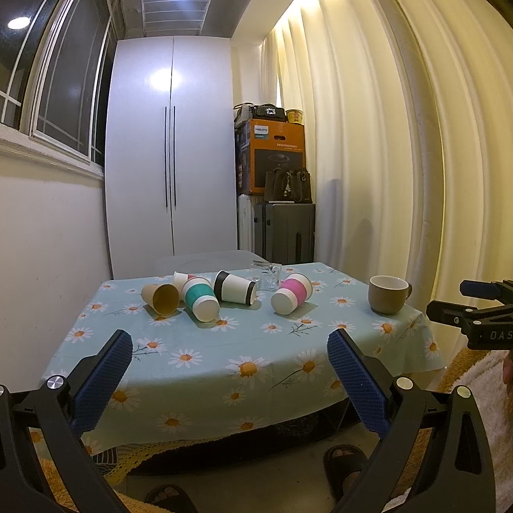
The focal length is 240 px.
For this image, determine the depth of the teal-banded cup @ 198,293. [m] Its depth is about 0.509 m.
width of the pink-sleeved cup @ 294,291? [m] Probably around 0.064 m.
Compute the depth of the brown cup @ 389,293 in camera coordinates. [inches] The brown cup @ 389,293 sits about 17.6 in away.
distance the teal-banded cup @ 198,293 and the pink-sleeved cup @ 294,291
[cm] Close to 20.6 cm.
